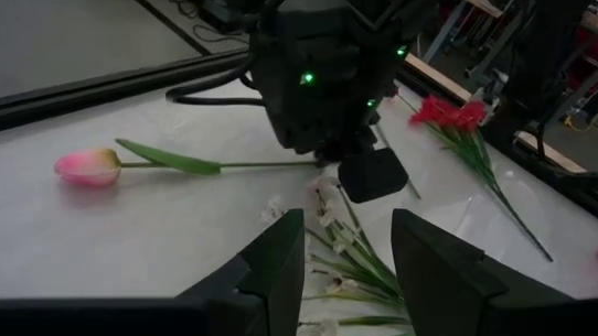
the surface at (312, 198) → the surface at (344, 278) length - 100 millimeters
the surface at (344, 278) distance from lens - 324 millimeters
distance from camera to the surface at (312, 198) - 394 millimeters
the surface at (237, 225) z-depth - 340 millimeters
